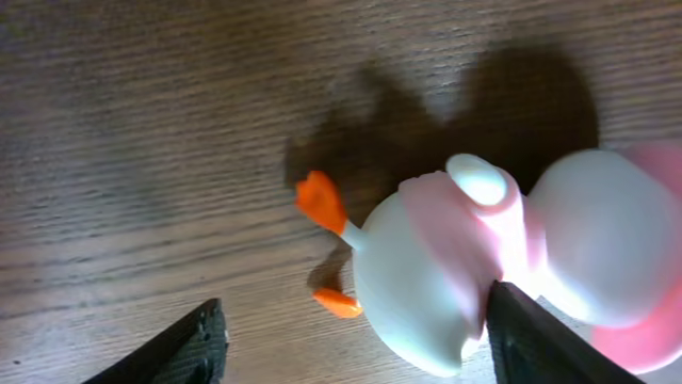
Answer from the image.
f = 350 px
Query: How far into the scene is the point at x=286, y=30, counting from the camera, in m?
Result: Close to 0.09 metres.
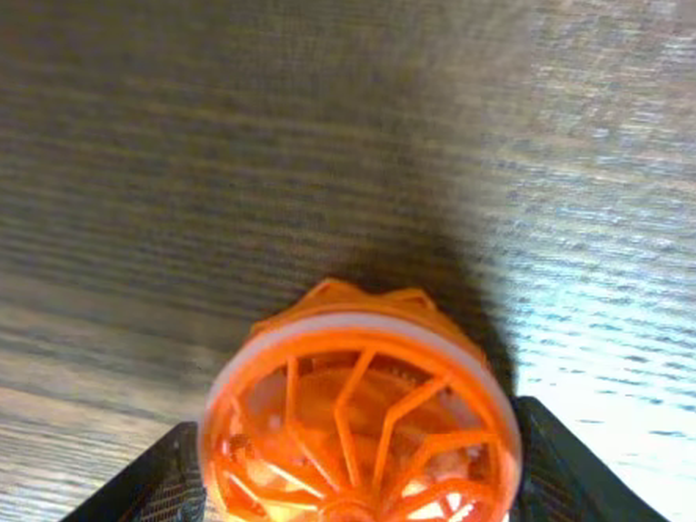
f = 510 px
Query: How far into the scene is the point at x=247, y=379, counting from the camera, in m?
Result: Close to 0.08 metres.
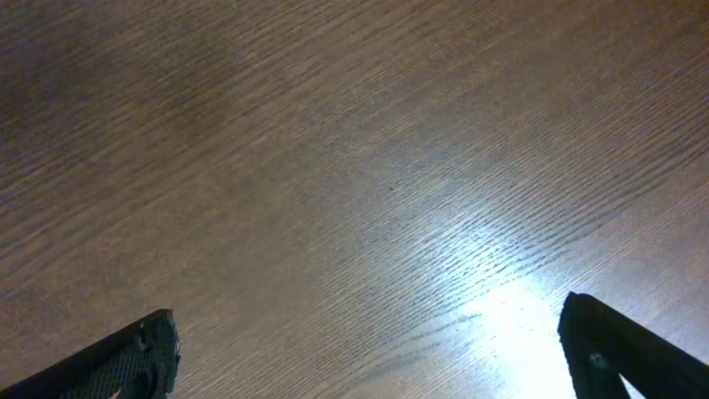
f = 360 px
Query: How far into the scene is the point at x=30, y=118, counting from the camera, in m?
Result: Close to 0.16 metres.
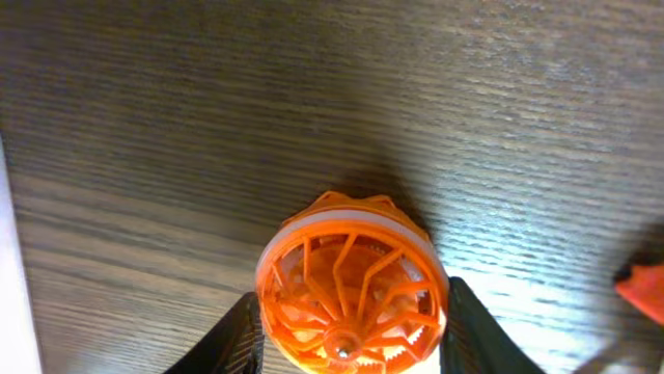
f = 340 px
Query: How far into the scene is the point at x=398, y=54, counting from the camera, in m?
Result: Close to 0.09 metres.
